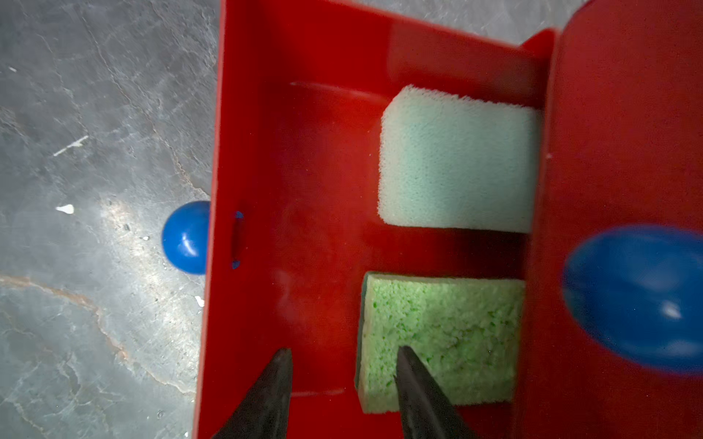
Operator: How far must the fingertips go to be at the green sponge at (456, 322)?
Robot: About 8.3 cm
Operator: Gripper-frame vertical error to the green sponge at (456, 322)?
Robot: 2.9 cm down
